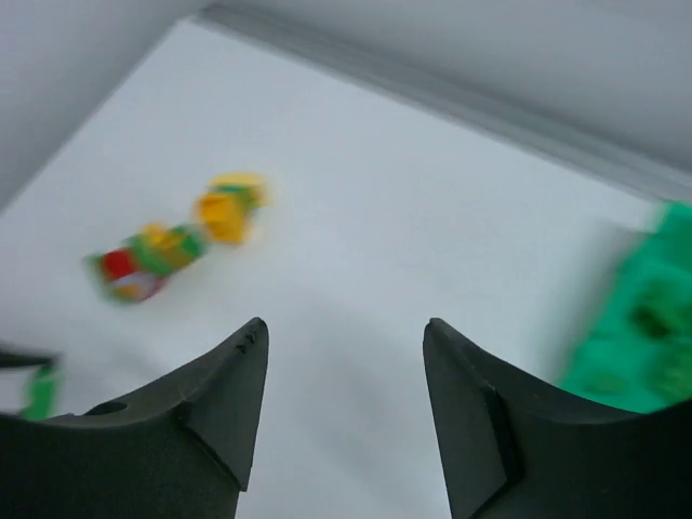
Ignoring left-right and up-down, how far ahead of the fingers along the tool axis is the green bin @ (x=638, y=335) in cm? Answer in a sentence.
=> The approach depth from the fingertips to the green bin @ (x=638, y=335) is about 10.9 centimeters.
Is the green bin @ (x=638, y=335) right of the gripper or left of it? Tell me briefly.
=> The green bin @ (x=638, y=335) lies to the gripper's right.
